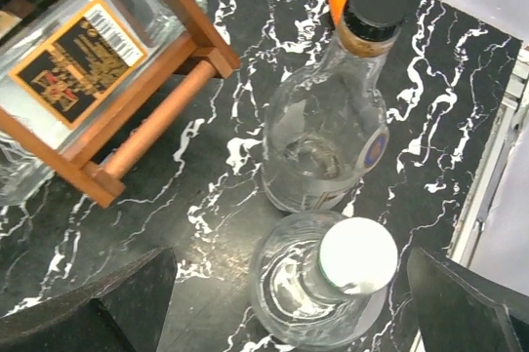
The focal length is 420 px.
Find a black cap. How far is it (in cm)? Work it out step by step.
Location: (374, 8)
Edge pixels: (347, 1), (403, 19)
Size in the image = sqrt((403 - 347)^2 + (19 - 1)^2) = 59 px
True size ≈ 2.7 cm
Depth = focal length * true size / size in the image = 420 * 2.7 / 59 = 19.2 cm
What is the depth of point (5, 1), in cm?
32.1
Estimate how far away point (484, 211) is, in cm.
48.4
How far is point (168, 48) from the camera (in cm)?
28.6
